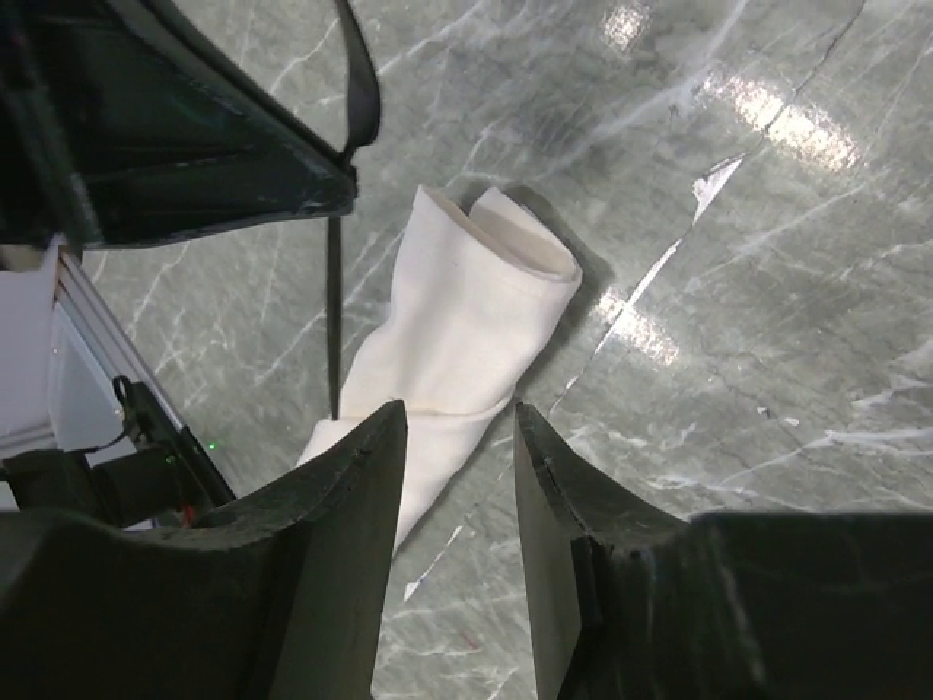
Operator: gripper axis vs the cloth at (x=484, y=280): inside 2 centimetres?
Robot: no
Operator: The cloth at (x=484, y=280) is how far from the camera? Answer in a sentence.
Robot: From the look of it, the cloth at (x=484, y=280) is 26.6 centimetres from the camera.
